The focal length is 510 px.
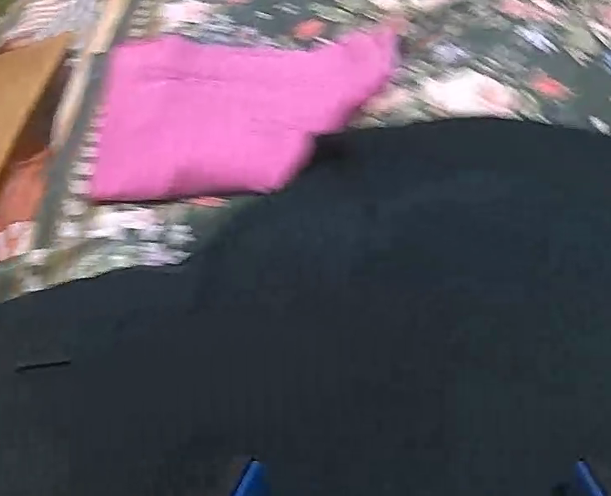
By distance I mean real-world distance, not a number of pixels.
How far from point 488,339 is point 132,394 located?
0.433 ft

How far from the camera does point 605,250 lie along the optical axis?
0.516 ft

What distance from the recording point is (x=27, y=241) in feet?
1.42

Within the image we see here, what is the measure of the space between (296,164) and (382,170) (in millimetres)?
135

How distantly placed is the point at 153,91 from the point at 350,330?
31.7 centimetres

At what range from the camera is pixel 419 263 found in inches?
6.78

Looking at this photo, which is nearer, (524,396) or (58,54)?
(524,396)

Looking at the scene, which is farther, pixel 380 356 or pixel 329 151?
pixel 329 151

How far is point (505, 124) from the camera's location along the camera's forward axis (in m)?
0.24

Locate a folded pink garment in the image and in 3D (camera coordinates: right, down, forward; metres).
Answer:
[234, 122], at (-0.056, -0.094, 0.379)

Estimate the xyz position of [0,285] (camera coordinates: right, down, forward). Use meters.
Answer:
(-0.200, 0.014, 0.292)

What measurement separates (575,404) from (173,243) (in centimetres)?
26.2

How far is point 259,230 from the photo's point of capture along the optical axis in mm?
226

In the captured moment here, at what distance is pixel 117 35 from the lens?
19.33 inches

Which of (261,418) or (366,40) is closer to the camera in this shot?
(261,418)

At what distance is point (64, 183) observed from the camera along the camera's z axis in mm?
362

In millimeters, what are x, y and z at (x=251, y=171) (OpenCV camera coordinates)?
(-39, -54, 359)

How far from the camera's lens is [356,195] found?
0.22 metres

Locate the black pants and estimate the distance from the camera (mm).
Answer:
(459,329), 147 mm
